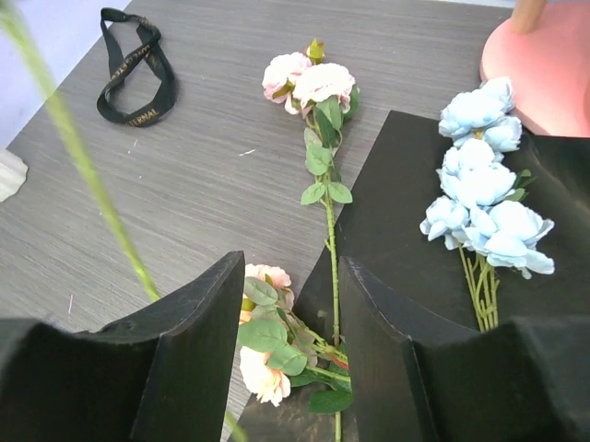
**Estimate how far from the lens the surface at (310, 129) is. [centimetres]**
Depth: 42.3 cm.

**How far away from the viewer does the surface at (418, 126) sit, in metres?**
I'd say 0.436 m.

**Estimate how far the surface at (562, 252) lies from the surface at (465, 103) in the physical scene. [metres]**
I'd say 0.171 m.

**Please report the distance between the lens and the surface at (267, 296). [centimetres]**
Estimated at 33.7 cm.

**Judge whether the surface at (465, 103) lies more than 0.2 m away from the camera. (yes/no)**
Yes

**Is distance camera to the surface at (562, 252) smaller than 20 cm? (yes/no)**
No

